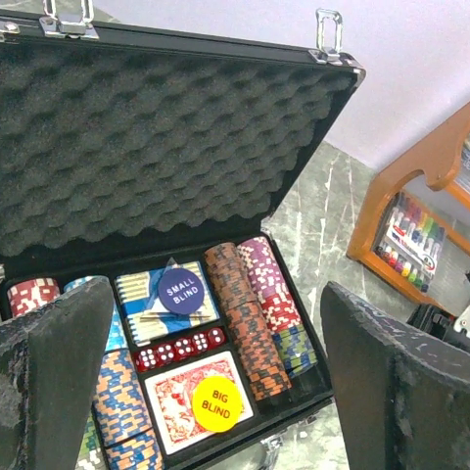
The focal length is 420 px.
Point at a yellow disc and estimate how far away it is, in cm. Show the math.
Location: (217, 400)
Endpoints: (217, 376), (217, 432)
Apparent size = 432 - 376 = 56 px
Real size ≈ 4.7 cm
Depth = focal length · real size / apparent size = 420 · 4.7 / 56 = 35.2 cm
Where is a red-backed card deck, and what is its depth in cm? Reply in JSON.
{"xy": [171, 386], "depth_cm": 38.0}
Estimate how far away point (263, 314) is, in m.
0.450
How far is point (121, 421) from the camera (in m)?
0.330
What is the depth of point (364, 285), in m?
0.584
